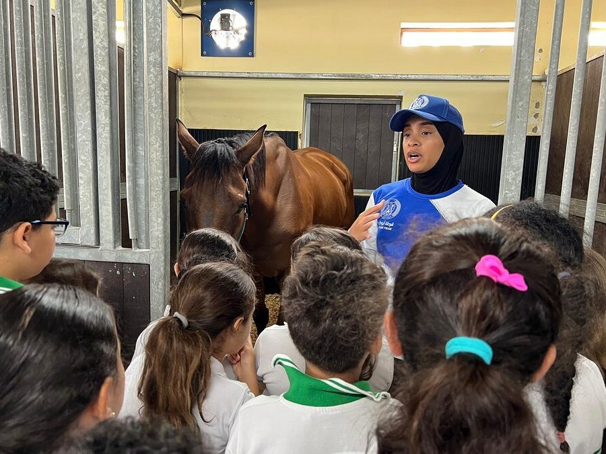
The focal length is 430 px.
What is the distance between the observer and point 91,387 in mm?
514

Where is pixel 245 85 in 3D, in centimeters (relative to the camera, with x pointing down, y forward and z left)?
(-132, 397, 54)

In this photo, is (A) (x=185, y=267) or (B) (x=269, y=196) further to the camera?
(B) (x=269, y=196)

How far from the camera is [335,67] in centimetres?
396

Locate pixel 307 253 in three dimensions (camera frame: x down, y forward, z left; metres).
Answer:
(0.06, 0.87, -0.01)

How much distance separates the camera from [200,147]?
5.79ft

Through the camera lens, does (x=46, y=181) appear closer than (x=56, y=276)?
Yes

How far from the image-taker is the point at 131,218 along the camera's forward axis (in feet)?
4.79

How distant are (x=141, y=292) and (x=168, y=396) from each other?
0.77 metres

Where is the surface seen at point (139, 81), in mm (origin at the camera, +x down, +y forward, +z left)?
(-486, 1424, 548)

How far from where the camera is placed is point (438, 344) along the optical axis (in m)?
0.51

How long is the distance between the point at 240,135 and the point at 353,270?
1423 millimetres

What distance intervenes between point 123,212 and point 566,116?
10.7 feet

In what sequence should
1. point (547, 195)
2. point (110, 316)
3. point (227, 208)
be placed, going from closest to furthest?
point (110, 316)
point (227, 208)
point (547, 195)

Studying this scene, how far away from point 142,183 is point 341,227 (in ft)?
6.92

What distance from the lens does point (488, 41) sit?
3755mm

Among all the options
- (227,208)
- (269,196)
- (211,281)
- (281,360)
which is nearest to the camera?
(281,360)

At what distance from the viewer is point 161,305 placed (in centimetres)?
149

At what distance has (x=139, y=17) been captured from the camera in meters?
1.41

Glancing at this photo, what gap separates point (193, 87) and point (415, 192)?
320cm

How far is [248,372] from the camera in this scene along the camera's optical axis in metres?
1.04

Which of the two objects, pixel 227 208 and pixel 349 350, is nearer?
pixel 349 350

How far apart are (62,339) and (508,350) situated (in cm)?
52
